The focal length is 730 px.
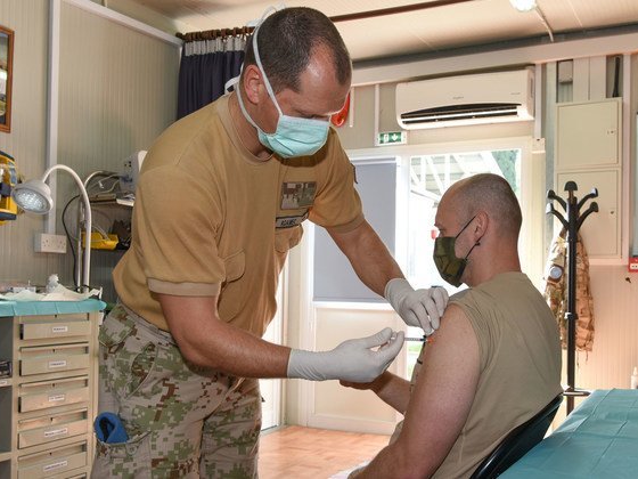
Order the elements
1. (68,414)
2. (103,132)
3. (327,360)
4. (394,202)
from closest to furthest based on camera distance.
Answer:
(327,360)
(68,414)
(103,132)
(394,202)

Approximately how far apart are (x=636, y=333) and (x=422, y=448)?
136 inches

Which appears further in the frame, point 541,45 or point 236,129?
point 541,45

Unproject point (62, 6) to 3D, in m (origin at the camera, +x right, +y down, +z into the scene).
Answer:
(-1.36, -1.24, 3.94)

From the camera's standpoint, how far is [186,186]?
1.39 meters

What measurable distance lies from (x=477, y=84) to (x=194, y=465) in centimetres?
373

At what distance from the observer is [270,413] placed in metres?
5.36

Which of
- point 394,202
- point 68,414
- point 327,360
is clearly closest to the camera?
point 327,360

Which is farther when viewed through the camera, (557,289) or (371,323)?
(371,323)

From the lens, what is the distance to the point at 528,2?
12.5 feet

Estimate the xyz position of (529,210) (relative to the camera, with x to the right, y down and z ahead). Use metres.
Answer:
(1.37, -0.19, 4.71)

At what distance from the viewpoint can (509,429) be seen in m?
1.42

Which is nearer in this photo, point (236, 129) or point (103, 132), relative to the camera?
point (236, 129)

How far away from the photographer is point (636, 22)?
4372 mm

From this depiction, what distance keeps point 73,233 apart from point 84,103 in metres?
0.73

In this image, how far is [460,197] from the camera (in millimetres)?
1743

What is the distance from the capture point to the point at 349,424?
525cm

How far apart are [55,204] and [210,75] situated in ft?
4.41

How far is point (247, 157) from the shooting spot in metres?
1.53

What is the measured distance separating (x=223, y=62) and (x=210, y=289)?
3.46 metres

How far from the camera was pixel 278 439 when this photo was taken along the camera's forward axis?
16.3 feet

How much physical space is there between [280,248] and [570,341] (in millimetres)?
2769

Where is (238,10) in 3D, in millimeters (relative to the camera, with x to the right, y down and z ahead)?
(-498, -1420, 4569)
